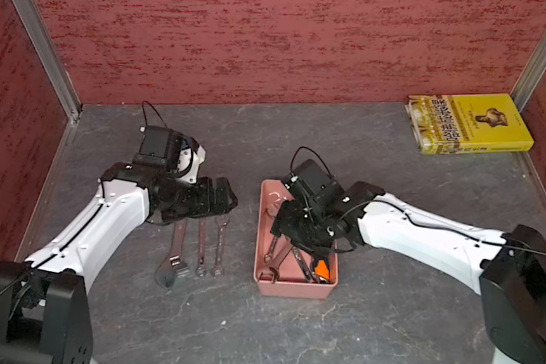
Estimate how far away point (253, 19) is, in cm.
106.0
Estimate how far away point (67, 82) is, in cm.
118.8
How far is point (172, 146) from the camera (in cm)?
73.3
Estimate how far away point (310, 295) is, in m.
0.903
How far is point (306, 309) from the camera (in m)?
0.894
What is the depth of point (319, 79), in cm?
120.0
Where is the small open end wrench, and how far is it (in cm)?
(219, 271), 94.0 cm
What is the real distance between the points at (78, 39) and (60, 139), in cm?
28.2
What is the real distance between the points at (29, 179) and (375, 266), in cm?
80.1
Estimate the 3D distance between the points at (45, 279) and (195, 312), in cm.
46.0
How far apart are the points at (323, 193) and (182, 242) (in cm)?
41.0
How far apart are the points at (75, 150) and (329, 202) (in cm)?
74.2
